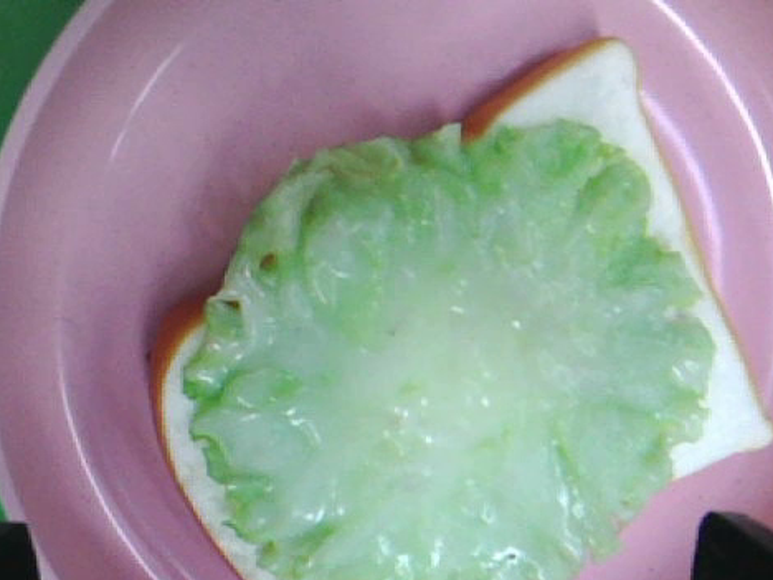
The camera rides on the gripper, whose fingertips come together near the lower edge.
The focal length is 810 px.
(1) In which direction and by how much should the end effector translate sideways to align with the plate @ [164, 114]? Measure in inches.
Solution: 1.6 inches left.
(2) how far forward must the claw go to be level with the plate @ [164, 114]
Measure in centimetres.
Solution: ~7.5 centimetres.
